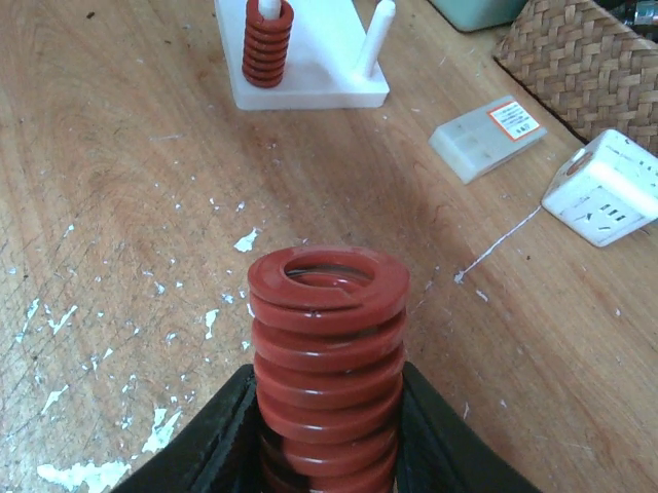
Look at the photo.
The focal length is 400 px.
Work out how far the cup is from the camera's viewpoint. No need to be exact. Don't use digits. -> can't see any cup
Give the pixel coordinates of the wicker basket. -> [586, 62]
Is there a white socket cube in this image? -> yes
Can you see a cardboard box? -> no
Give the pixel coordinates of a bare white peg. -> [376, 39]
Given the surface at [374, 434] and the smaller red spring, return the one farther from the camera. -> the smaller red spring
